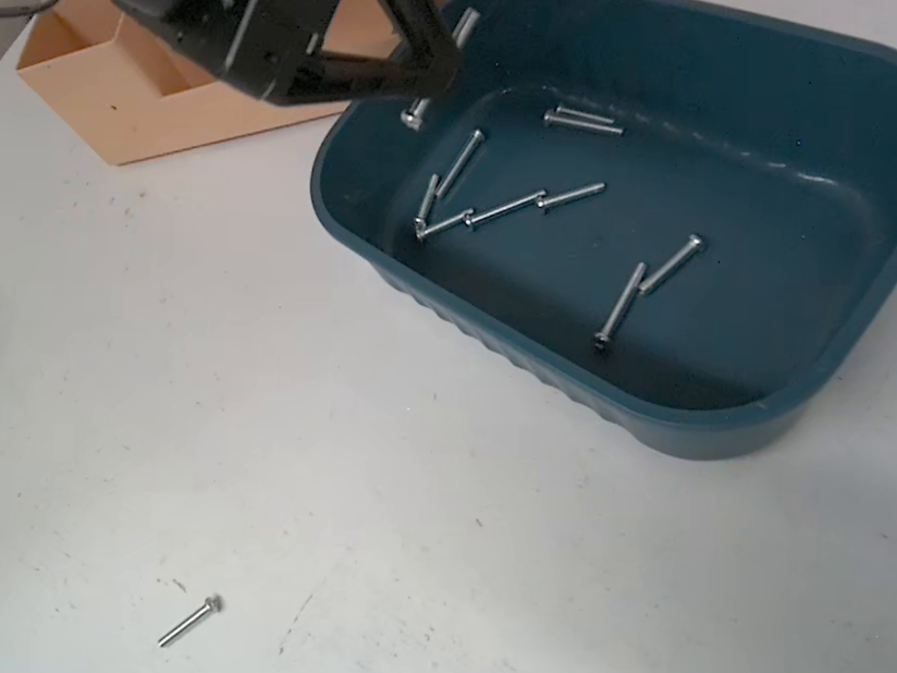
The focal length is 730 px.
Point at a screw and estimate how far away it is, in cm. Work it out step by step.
Location: (630, 289)
Edge pixels: (597, 349), (641, 262)
Size in pixels = √((641 − 597)² + (349 − 262)²) = 97 px
Physical size ≈ 4.5 cm
Distance from the camera = focal length × physical size / size in pixels = 730 × 4.5 / 97 = 33.9 cm
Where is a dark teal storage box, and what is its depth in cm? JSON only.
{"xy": [790, 148], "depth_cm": 32.7}
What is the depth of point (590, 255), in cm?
35.3
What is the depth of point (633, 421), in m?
0.258
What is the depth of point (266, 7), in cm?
17.7
